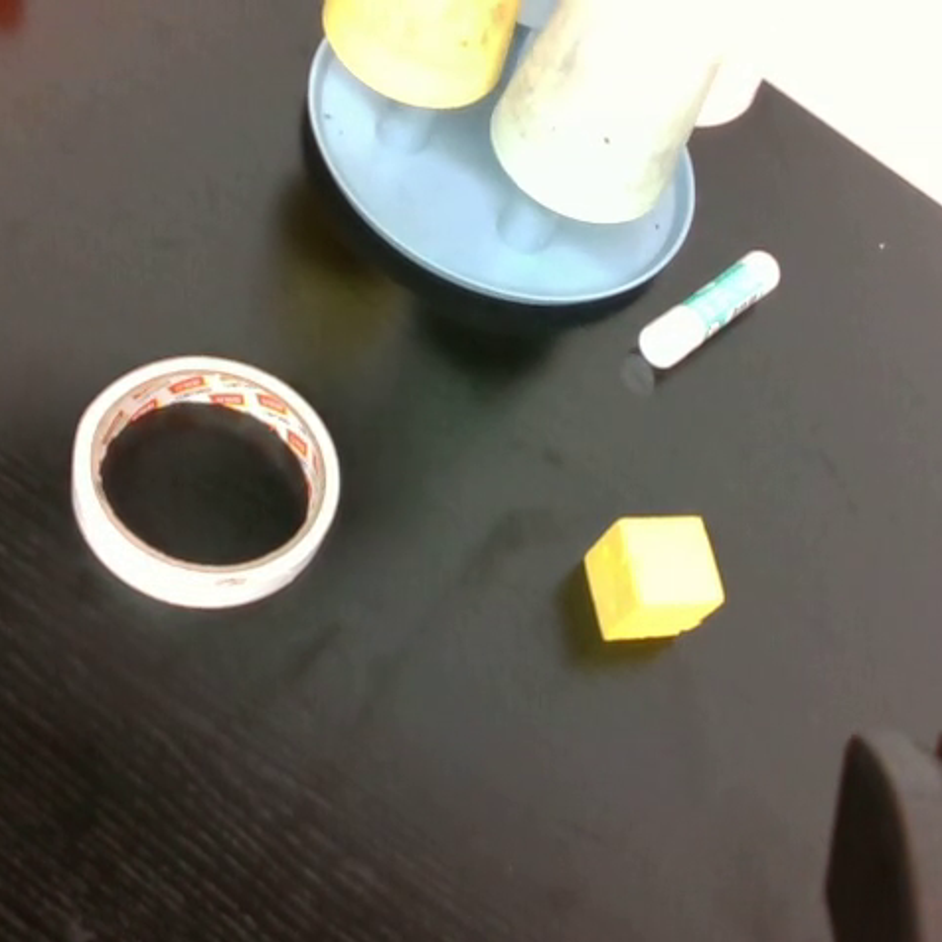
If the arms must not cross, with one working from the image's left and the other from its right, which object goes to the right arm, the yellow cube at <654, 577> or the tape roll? The yellow cube
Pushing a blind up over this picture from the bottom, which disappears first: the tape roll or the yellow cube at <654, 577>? The yellow cube
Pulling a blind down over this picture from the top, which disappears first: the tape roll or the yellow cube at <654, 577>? The tape roll
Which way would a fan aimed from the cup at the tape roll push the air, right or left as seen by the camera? Left
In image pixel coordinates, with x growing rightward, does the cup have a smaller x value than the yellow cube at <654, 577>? Yes
